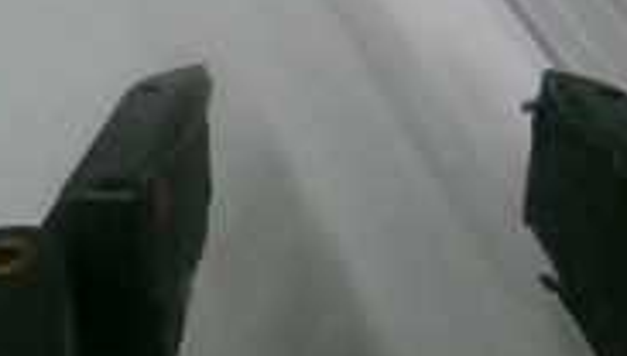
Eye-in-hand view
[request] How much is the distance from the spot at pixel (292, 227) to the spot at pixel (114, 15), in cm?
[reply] ~6.3 cm
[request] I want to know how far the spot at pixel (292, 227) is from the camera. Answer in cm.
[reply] ~15.1 cm
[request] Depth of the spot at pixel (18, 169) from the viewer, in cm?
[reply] ~15.0 cm
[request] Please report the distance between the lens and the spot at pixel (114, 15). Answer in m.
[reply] ~0.164 m
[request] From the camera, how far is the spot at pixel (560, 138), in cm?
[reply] ~9.4 cm
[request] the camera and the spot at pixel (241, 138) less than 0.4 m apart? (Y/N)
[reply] Y
